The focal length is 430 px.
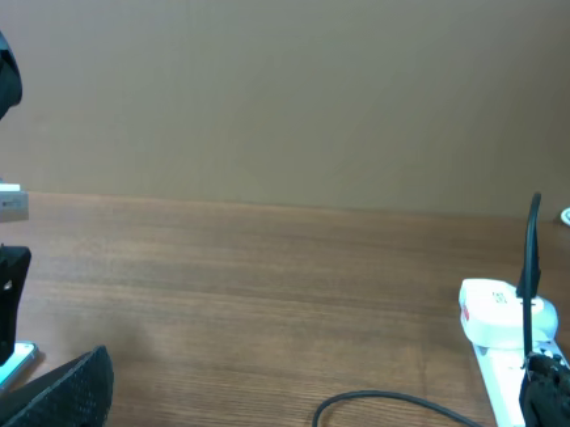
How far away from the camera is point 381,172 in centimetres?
60.7

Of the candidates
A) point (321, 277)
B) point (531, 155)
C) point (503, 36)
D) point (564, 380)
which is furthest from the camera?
point (531, 155)

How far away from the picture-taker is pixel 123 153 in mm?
653

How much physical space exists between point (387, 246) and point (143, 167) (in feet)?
1.252

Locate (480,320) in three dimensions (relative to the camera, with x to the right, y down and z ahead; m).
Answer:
(0.154, 0.084, 0.321)

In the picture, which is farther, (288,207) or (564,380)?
(288,207)

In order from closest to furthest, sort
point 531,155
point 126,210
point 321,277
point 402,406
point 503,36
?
point 402,406
point 321,277
point 503,36
point 531,155
point 126,210

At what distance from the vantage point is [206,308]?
0.421 meters

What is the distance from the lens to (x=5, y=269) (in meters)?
0.280

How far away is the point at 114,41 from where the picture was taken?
586 millimetres

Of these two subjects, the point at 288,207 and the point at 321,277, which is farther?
the point at 288,207

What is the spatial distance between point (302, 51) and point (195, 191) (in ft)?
0.858

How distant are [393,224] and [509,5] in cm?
30.7

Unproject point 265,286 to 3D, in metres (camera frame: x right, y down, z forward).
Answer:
(-0.020, 0.077, 0.453)

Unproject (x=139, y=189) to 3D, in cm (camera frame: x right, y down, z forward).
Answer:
(-22.3, -3.7, 67.6)

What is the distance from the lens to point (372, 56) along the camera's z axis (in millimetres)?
544

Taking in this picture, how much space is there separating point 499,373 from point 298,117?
40.9 centimetres

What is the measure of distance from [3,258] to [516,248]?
1.745 ft

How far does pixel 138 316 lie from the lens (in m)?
0.411

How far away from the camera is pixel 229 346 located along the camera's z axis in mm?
372

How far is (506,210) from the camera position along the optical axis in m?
0.603

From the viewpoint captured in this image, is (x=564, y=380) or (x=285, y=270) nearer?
(x=564, y=380)

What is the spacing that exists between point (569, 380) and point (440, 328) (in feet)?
1.096
